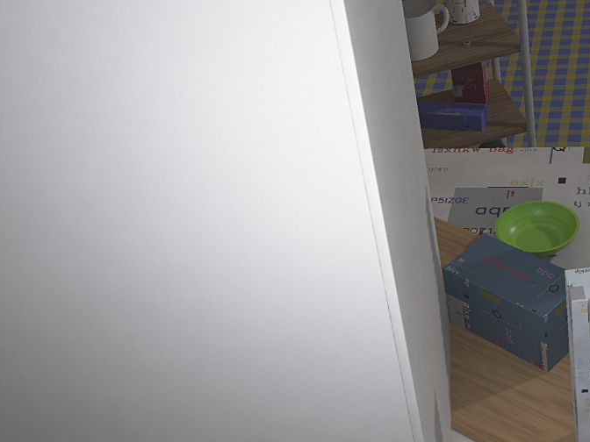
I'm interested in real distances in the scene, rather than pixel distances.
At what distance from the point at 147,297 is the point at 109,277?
26 mm

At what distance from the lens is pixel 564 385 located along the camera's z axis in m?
0.972

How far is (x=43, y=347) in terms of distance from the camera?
697 mm

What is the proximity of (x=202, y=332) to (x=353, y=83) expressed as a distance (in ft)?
0.673

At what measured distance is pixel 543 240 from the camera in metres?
1.134

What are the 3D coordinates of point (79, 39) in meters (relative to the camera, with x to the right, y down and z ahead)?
(-0.111, -0.094, 0.553)

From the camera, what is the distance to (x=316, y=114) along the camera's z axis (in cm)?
56.5

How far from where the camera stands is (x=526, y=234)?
3.767 feet

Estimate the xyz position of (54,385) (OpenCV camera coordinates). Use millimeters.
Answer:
(-161, 111, 718)

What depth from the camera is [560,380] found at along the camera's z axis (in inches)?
38.52

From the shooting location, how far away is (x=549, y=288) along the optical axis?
975 millimetres

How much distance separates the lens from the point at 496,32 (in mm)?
2151

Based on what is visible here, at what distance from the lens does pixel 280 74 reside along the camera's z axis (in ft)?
1.812

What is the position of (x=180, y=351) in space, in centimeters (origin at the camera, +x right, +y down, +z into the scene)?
(-7.4, 8.4, 68.5)

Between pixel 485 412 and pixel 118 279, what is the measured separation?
1.452ft
